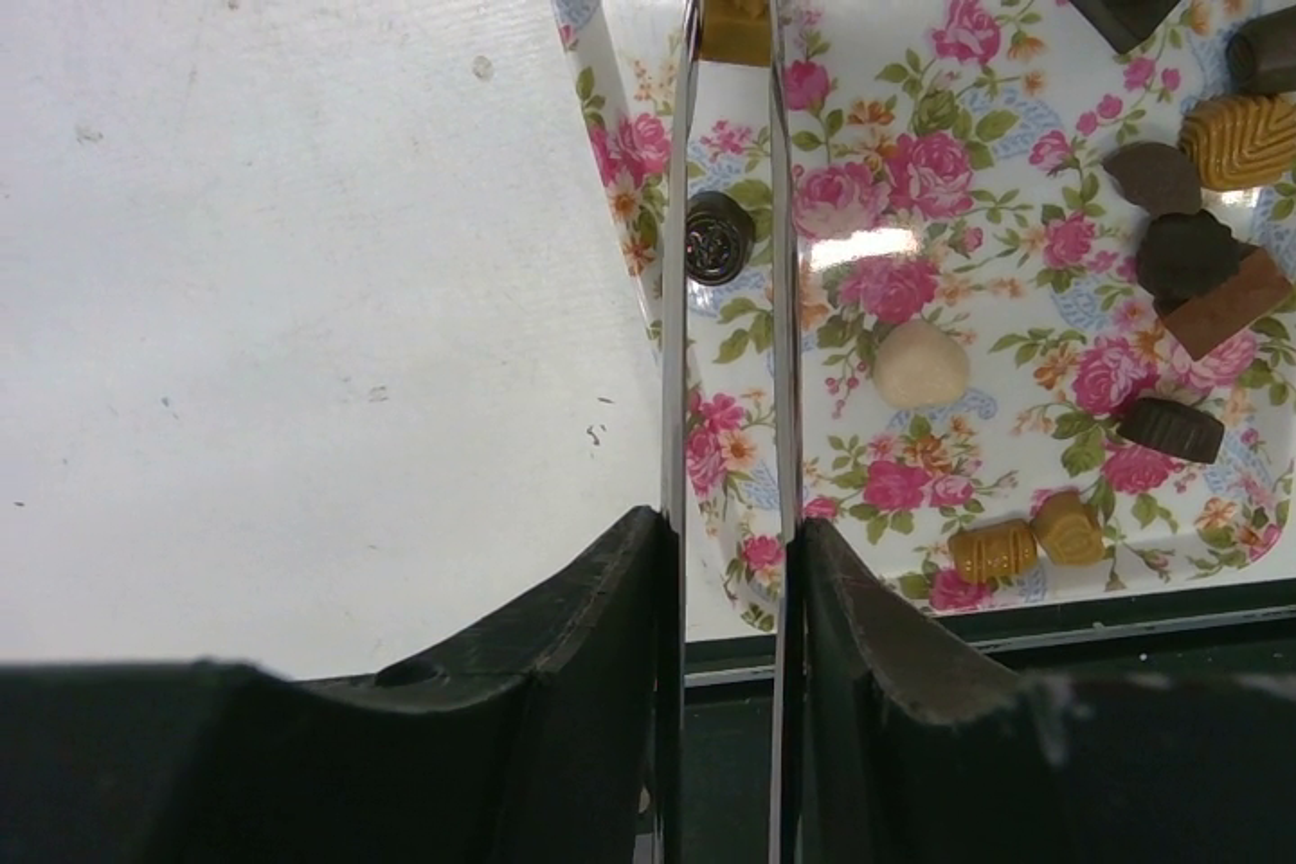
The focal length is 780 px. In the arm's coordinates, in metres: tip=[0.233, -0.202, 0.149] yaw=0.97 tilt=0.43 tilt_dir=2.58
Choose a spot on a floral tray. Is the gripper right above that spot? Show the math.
Floral tray: pixel (902, 180)
Where the gripper would land: (756, 316)
Gap right in the picture ≈ 0.047 m
Gap up in the picture ≈ 0.047 m
Picture right, in the arm's axes = (cos(yaw), sin(yaw)) = (cos(0.97), sin(0.97)) = (0.565, 0.825)
Picture up, in the arm's axes = (-sin(yaw), cos(yaw)) = (-0.825, 0.565)
Move = gap right · picture right + gap up · picture up = 0.047 · (0.565, 0.825) + 0.047 · (-0.825, 0.565) = (-0.012, 0.065) m
Goal = tip + move = (0.233, -0.202) + (-0.012, 0.065) = (0.221, -0.137) m
Length of the move = √((-0.012)² + 0.065²) = 0.066 m
Lined up (within 0.02 m)? 0.066 ≥ 0.02, so no
